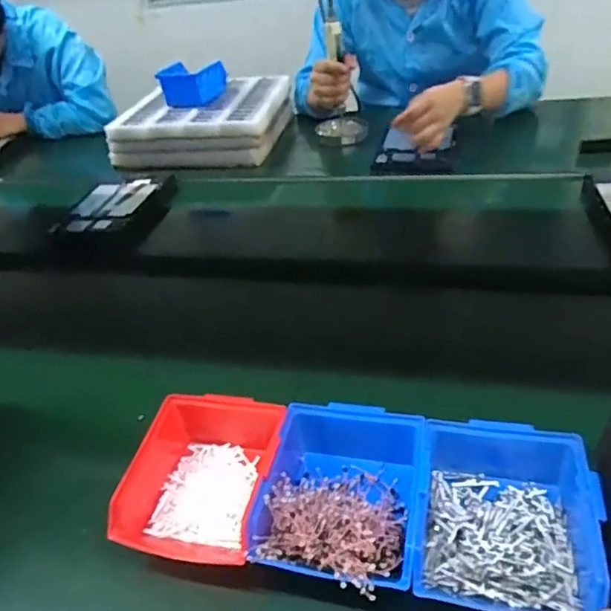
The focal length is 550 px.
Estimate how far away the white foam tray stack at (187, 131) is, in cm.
125.8
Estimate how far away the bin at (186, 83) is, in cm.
122.9
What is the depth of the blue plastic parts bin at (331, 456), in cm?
44.7
